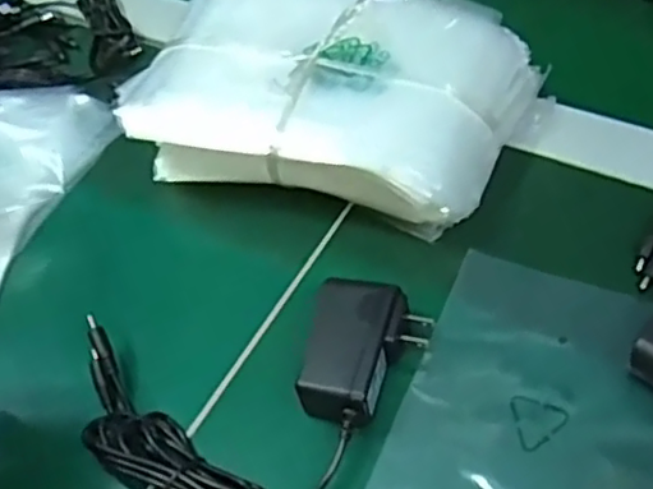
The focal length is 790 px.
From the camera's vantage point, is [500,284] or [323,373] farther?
[500,284]

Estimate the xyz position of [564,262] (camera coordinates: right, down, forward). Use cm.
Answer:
(16.0, 1.2, 51.8)

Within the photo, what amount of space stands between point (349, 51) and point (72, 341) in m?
0.235

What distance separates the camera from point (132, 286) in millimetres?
490

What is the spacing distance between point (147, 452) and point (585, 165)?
306mm

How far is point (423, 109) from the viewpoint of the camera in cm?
45.3

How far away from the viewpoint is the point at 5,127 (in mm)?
565

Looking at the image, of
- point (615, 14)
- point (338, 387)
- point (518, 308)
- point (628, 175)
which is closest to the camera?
point (338, 387)

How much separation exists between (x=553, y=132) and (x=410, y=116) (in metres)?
0.114

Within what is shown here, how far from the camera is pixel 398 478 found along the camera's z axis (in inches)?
14.86

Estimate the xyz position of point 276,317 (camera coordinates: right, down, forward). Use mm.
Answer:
(-27, 40, 445)

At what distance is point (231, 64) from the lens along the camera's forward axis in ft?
1.563

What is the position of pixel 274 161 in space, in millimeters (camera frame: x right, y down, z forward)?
(-29, -48, 456)

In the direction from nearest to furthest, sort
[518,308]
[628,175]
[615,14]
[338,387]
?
[338,387] < [518,308] < [628,175] < [615,14]

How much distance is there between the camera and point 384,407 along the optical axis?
15.69 inches

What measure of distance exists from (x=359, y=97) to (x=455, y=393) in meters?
0.181

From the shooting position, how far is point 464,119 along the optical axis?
454 millimetres

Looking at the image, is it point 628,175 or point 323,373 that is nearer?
point 323,373

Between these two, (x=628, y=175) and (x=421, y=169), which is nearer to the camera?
(x=421, y=169)

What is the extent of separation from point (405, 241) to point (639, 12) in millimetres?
319

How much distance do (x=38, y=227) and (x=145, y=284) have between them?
0.076 meters

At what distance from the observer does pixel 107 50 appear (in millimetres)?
593

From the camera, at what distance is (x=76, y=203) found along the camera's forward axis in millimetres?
516
